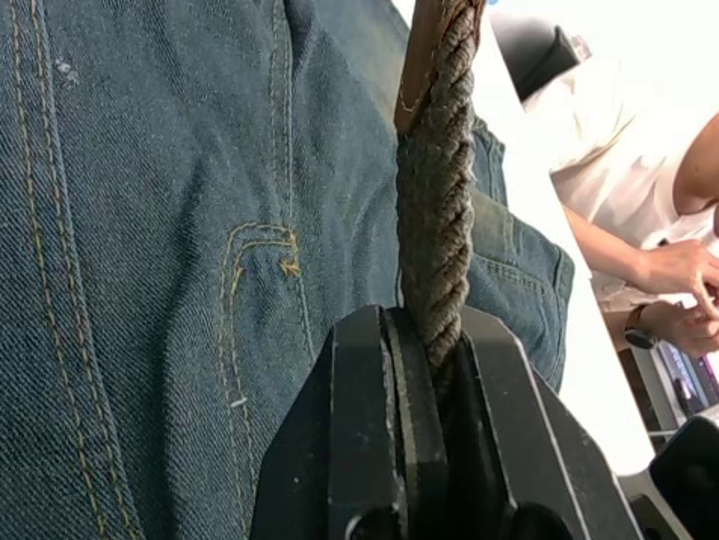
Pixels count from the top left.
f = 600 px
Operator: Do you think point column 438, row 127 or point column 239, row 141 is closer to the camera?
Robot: point column 438, row 127
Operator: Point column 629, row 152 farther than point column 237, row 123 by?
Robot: approximately 0.654 metres
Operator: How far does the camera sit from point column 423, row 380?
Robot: approximately 0.070 metres
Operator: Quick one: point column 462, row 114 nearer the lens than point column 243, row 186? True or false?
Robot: true
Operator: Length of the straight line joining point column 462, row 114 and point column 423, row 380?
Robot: approximately 0.034 metres
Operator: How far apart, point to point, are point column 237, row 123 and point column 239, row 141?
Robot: approximately 0.008 metres
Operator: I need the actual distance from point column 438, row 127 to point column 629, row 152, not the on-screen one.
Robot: approximately 0.888 metres
